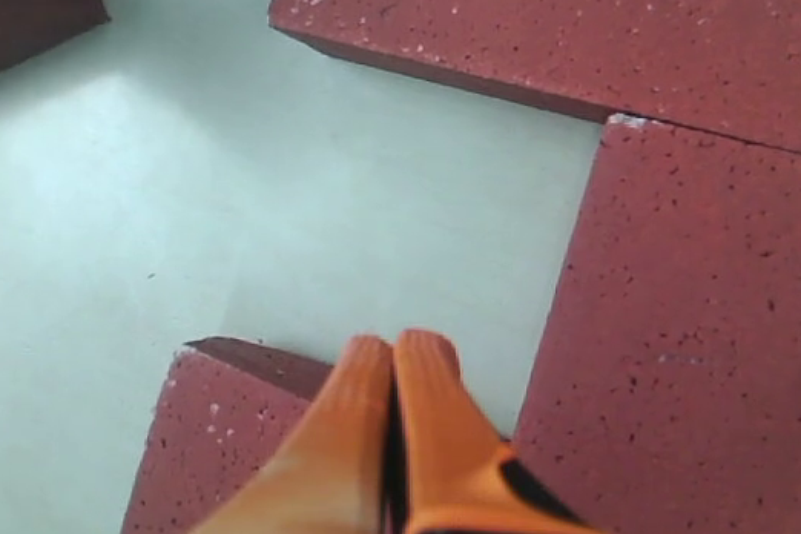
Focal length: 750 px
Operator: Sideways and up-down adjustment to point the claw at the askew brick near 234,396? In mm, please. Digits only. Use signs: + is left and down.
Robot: [+55, +87]
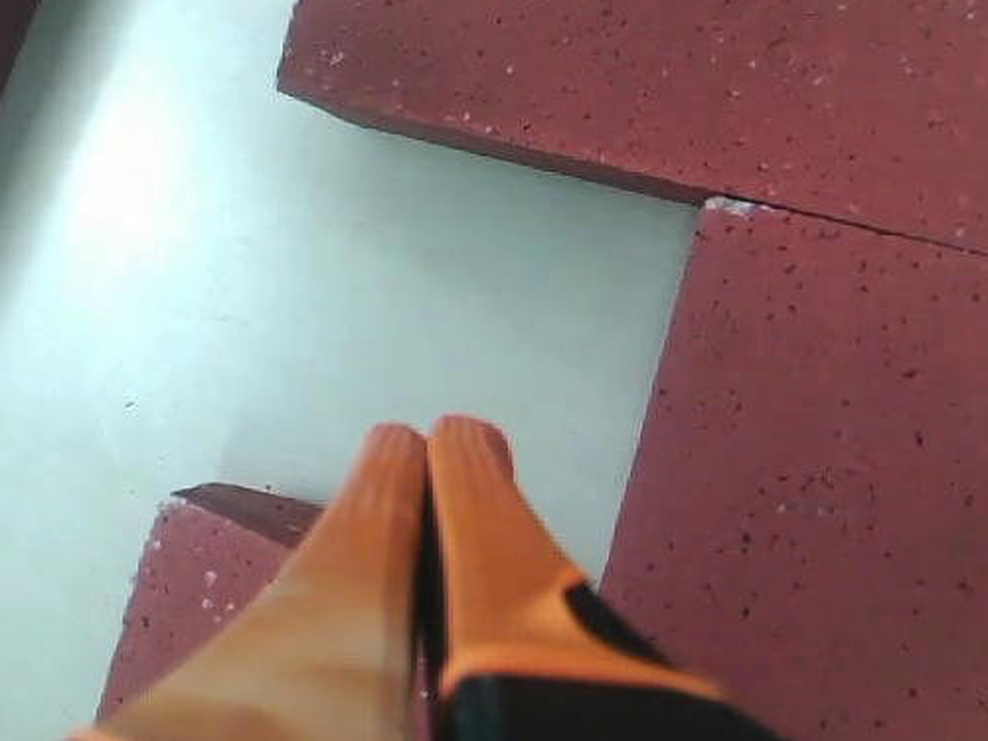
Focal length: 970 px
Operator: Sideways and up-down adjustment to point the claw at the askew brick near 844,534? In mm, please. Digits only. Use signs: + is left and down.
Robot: [-89, +61]
